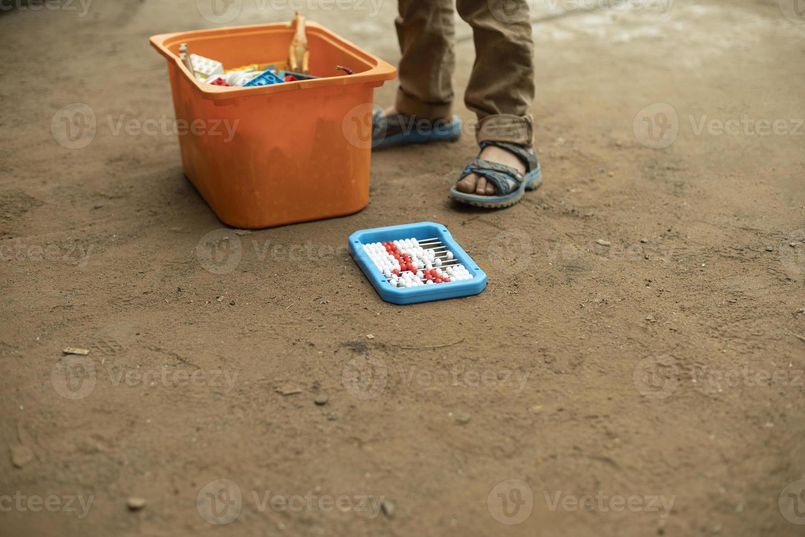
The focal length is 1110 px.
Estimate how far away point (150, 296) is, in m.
1.54
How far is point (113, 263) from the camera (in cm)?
161.5
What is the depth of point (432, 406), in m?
1.36
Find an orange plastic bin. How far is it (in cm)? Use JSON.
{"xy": [276, 125], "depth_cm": 161.6}
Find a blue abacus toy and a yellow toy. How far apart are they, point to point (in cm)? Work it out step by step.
Blue abacus toy: pixel (415, 262), depth ≈ 161.3 cm
Yellow toy: pixel (299, 46), depth ≈ 181.7 cm
Difference in the image plane ≈ 40.2 cm
Depth difference = 181.7 - 161.3 = 20.4 cm
Distance = sqrt(difference in the image plane^2 + depth difference^2) = sqrt(40.2^2 + 20.4^2) = 45.1 cm
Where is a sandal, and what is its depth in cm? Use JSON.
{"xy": [501, 178], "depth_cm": 176.9}
